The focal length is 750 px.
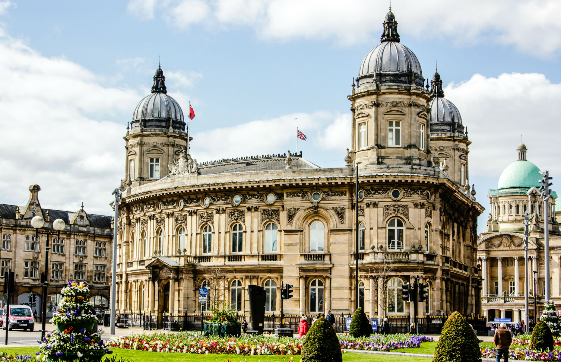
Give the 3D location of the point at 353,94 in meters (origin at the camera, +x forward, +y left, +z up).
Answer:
(61.72, -6.03, 7.15)

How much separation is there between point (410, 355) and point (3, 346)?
19.4 meters

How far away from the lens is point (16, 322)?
55875mm

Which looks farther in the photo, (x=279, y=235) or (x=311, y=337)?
(x=279, y=235)

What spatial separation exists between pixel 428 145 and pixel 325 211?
10.5 m

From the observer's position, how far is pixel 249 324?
181 feet

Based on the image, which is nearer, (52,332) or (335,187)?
(52,332)

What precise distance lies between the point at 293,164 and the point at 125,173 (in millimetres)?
20866

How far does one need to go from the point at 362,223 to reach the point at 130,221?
25585mm

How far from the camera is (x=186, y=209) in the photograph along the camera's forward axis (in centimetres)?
6544

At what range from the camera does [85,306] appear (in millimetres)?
25203

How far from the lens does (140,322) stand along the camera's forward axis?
212ft

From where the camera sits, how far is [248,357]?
31.3 meters

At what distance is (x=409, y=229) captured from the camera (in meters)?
58.0

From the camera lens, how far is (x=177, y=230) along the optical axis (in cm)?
6612

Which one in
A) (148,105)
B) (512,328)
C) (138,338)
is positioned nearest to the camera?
(138,338)

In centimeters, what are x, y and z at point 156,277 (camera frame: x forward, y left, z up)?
(6359, 1051, -818)

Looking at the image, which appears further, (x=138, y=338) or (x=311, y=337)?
(x=138, y=338)

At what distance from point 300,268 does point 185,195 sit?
12.9m

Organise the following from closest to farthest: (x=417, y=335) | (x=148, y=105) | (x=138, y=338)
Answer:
(x=138, y=338) < (x=417, y=335) < (x=148, y=105)

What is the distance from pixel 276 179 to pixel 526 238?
73.0 feet

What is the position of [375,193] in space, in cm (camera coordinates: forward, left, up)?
(5862, -740, -98)

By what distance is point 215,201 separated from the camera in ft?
209
